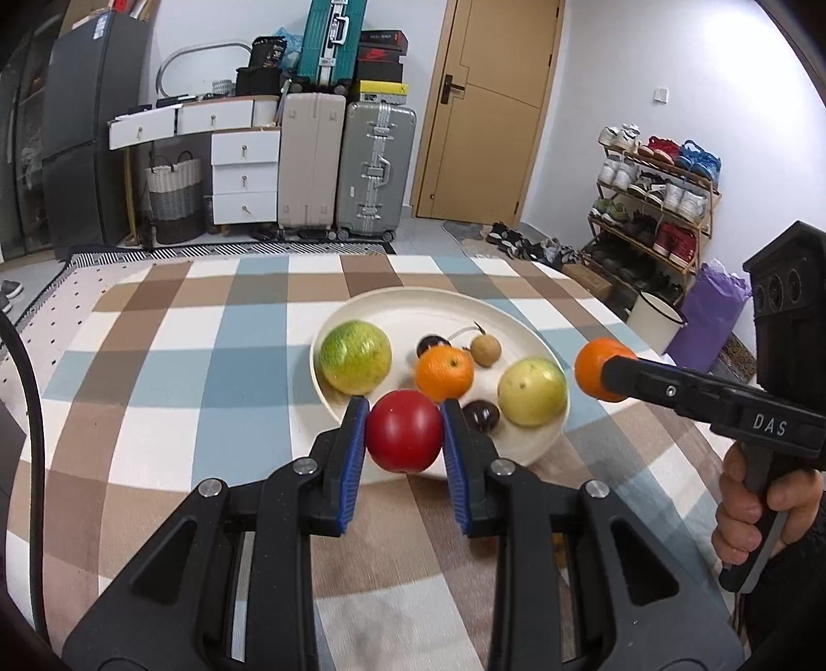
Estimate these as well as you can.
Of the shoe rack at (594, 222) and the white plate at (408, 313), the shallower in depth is the white plate.
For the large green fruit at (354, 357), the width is 47 millimeters.
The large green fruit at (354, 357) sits 189 millimeters from the camera.
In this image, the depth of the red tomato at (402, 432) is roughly 103 millimeters.
